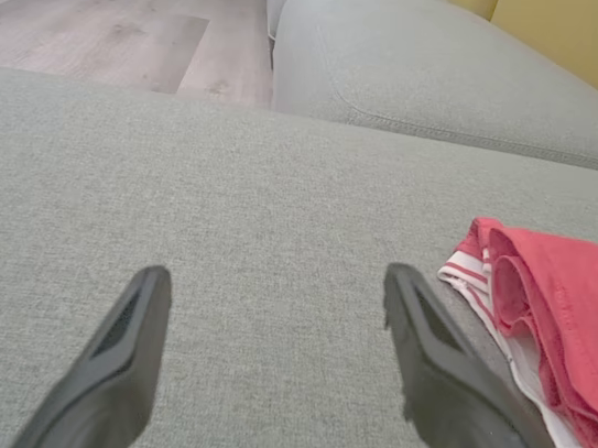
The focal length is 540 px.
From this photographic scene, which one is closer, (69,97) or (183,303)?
(183,303)

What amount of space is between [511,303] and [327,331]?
0.089m

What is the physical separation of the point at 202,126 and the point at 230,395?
0.815 feet

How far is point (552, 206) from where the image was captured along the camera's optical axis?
0.397 metres

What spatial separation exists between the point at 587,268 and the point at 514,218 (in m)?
0.115

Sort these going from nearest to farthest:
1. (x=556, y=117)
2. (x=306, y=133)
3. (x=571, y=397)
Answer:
(x=571, y=397) < (x=306, y=133) < (x=556, y=117)

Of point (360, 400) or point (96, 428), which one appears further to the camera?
point (360, 400)

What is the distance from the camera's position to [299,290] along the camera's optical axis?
26.1 centimetres

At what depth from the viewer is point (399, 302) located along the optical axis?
0.340ft

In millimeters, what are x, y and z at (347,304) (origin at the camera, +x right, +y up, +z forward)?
(23, -39, 259)

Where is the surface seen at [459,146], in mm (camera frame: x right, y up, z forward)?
(145, 70, 494)

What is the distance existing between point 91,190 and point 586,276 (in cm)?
25.4

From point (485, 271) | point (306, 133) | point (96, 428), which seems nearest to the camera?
point (96, 428)

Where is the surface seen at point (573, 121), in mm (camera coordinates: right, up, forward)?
(372, 139, 745)

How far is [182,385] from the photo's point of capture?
0.672 ft

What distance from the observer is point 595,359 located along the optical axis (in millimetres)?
212

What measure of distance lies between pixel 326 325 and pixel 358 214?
102 mm

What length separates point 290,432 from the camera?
0.199m

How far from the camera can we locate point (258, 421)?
0.655 feet

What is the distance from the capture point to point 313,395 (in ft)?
0.700

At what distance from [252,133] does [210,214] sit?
0.129 m

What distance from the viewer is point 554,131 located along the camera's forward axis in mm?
713

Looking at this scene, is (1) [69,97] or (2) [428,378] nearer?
(2) [428,378]
